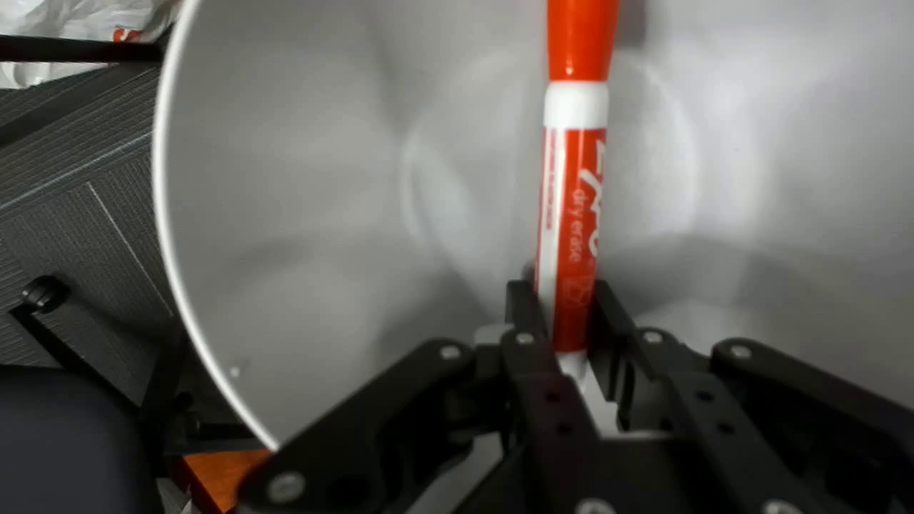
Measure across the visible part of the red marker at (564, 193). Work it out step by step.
Physical size ~ 1.6 cm
Edge pixels: (541, 192), (601, 195)
Apparent size = sqrt((601 - 541)**2 + (195 - 192)**2) = 60 px
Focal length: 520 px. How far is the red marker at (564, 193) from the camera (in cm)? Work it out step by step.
Distance = focal length * physical size / apparent size = 520 * 1.6 / 60 = 13.9 cm
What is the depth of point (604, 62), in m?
0.13
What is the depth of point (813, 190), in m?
0.14
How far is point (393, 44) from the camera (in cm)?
13.4
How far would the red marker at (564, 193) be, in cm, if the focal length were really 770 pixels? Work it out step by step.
Distance = focal length * physical size / apparent size = 770 * 1.6 / 60 = 20.5 cm
